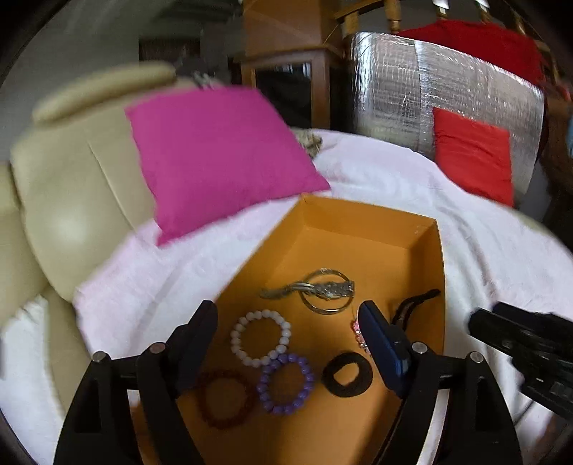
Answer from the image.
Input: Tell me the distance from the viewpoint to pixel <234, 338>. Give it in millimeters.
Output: The camera is 208 millimeters from pixel <234, 338>.
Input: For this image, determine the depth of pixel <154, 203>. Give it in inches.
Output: Maybe 15.7 inches.
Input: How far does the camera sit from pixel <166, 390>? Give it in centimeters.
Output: 5.1 centimeters or so.
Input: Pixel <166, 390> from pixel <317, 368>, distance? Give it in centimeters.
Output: About 15.9 centimeters apart.
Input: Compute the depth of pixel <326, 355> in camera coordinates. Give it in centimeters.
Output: Depth: 18.9 centimeters.
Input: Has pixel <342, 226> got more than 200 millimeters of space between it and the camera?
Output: Yep.
